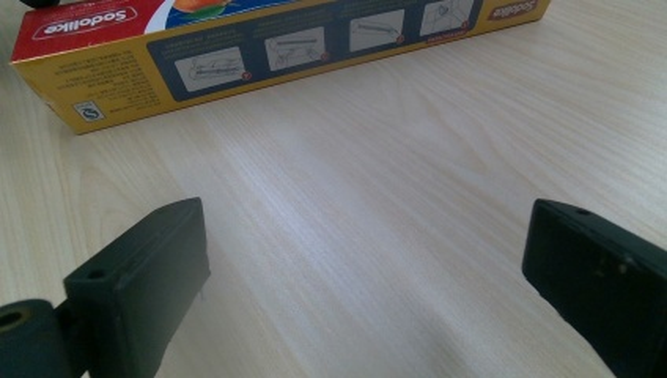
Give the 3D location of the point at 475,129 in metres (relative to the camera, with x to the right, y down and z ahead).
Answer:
(0.084, -0.034, 0.200)

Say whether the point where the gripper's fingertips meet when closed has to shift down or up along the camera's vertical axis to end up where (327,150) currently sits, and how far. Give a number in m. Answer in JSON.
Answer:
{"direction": "up", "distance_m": 0.028}

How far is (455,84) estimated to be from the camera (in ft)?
0.731

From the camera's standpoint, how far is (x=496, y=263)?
0.154 metres

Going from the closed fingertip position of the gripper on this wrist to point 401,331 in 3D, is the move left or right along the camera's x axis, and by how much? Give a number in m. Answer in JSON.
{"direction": "right", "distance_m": 0.019}

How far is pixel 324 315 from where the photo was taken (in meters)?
0.143

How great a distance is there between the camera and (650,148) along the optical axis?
18.9 centimetres

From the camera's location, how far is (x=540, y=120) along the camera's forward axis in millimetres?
203

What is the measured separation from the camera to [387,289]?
0.149m

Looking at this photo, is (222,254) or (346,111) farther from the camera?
(346,111)

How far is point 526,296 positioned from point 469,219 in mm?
41

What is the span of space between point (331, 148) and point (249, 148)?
4.7 cm

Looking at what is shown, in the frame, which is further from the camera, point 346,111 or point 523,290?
point 346,111

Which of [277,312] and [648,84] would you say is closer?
[277,312]

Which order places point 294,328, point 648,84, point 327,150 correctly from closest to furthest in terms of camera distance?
point 294,328
point 327,150
point 648,84

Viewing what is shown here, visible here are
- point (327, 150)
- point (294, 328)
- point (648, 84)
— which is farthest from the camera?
point (648, 84)

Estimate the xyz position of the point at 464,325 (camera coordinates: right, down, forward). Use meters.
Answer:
(0.054, 0.056, 0.140)

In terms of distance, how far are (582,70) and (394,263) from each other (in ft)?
0.636

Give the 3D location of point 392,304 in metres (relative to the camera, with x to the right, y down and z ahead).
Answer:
(0.025, 0.049, 0.145)

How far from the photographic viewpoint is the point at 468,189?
6.96 inches

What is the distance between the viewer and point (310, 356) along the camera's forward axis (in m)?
0.134

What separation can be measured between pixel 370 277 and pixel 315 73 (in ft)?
0.470

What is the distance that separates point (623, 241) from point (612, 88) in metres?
0.201

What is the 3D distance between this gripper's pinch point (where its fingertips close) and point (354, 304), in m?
0.054

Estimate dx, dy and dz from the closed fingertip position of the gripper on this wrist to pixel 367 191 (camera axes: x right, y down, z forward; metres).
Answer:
(0.009, -0.005, 0.065)

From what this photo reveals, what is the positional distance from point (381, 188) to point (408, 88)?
81 millimetres

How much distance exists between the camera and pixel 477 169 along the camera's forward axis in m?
0.184
